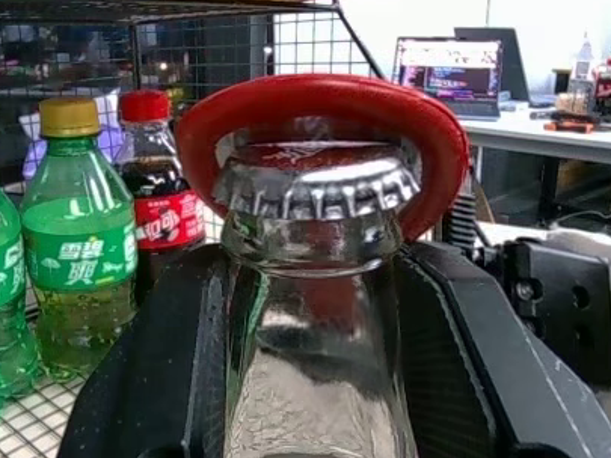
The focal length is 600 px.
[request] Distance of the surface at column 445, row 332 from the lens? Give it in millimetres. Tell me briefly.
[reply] 73 millimetres from the camera.
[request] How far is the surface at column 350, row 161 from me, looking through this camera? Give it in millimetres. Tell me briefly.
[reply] It's roughly 79 millimetres from the lens.
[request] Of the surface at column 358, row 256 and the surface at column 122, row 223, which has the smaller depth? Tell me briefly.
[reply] The surface at column 358, row 256 sits closer.
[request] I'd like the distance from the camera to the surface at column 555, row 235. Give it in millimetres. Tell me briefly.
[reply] 202 millimetres, roughly.
